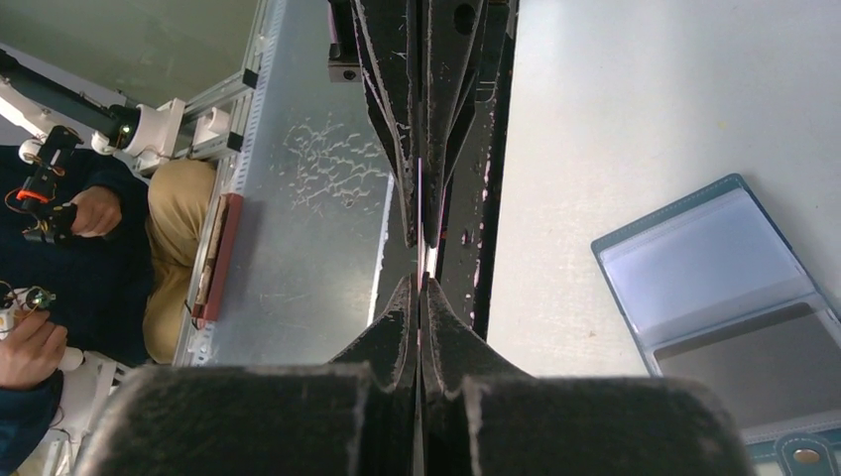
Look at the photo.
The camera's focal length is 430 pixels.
Query: How far left or right of the fingertips is the wallet?
Result: Right by 0.185 m.
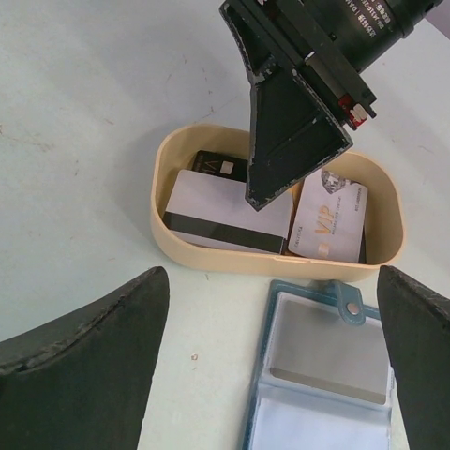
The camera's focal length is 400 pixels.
Query: How far left or right of the fingertips is the beige tray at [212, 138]?
Result: Left by 0.048 m.
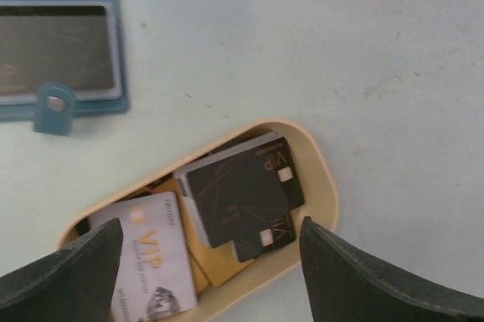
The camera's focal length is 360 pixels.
Query: How far left or right of the fingertips is the black card at [33, 45]?
Result: Left by 0.111 m.
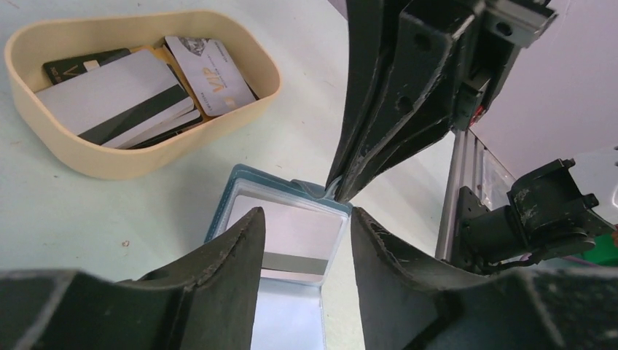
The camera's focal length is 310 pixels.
Query: How far left or right of the fingertips is the beige tray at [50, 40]?
Result: Left by 0.162 m.
